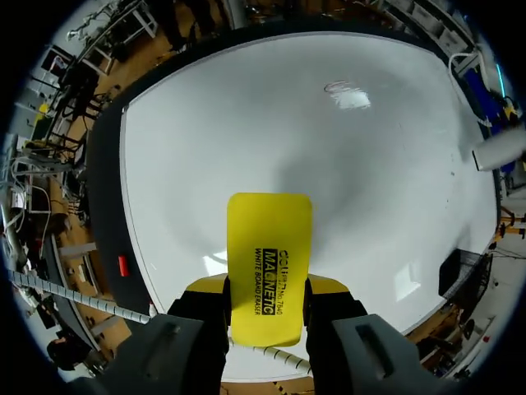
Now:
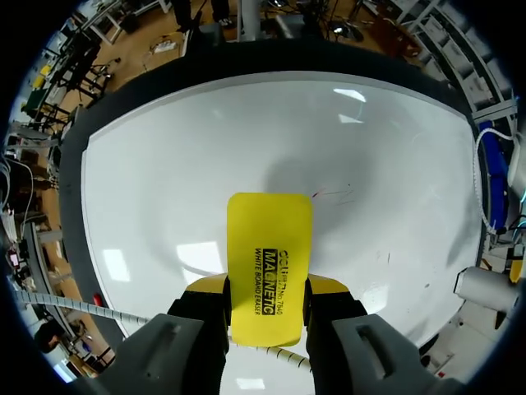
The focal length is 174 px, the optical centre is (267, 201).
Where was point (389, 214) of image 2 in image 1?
[386, 101]
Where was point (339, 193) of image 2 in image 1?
[343, 87]
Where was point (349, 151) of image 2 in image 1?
[341, 66]
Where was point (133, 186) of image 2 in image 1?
[183, 111]
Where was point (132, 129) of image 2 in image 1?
[178, 81]
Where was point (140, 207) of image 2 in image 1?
[190, 122]
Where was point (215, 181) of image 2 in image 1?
[255, 89]
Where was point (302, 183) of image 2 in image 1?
[315, 83]
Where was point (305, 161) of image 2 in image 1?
[313, 72]
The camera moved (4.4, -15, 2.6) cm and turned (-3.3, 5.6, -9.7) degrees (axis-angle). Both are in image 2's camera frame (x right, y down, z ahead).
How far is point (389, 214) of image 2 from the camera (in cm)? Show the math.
In image 1: (386, 101)
Lens distortion: too large to triangulate
Depth by eye ≈ 17.2 cm
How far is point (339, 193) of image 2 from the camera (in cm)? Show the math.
In image 1: (343, 87)
Lens distortion: too large to triangulate
Depth by eye ≈ 17.1 cm
